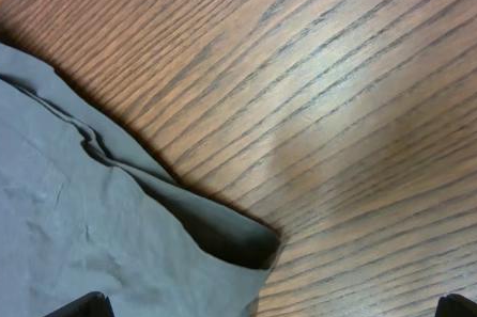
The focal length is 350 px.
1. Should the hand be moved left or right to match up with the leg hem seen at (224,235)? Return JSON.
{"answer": "left"}
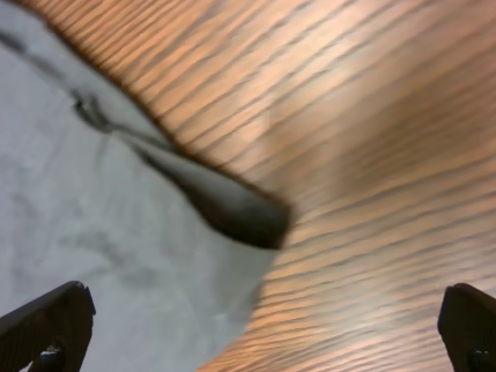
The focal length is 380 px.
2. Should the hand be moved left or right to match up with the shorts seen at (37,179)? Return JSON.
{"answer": "left"}
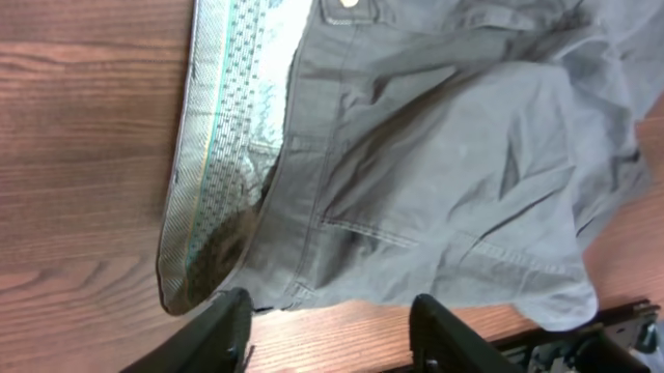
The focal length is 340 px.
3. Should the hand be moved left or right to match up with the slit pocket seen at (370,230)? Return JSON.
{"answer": "right"}
